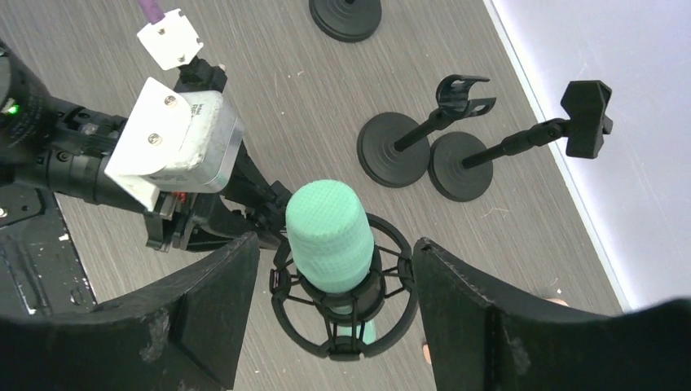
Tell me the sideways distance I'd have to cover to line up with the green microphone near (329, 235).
Left by 0.2 cm
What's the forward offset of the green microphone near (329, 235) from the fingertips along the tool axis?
0.6 cm
